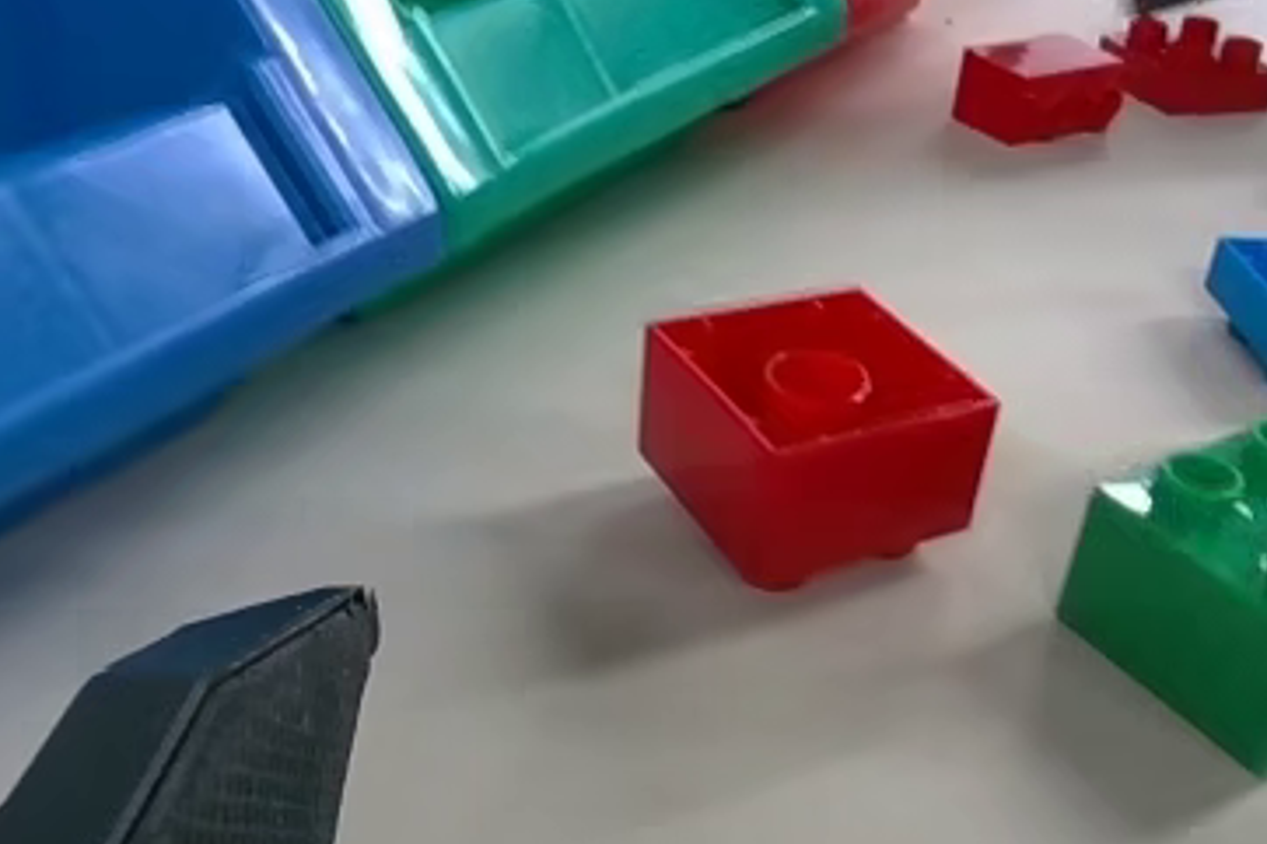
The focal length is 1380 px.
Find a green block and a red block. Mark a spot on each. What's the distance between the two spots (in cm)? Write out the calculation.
Green block: at (1205, 562), depth ≈ 15.1 cm
Red block: at (824, 446), depth ≈ 15.6 cm
Difference across the image ≈ 4.4 cm
Depth difference = 15.6 - 15.1 = 0.5 cm
Total distance = √(difference across the image² + depth difference²) = √(4.4² + 0.5²) = 4.4 cm
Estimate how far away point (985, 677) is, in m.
0.162
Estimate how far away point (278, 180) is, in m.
0.156
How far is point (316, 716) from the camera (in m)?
0.090
